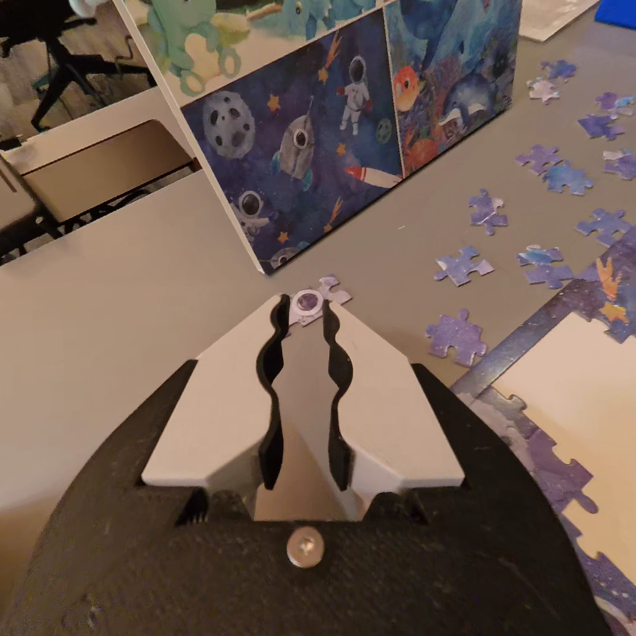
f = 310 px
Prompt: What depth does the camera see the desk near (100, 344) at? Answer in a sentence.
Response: The desk near (100, 344) sits about 0.218 metres away.

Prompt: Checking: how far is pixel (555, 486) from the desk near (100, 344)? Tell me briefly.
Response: 0.292 metres

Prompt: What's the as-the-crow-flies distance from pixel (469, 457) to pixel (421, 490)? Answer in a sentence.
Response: It comes to 0.014 metres.

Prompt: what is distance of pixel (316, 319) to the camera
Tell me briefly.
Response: Somewhere near 0.219 metres.

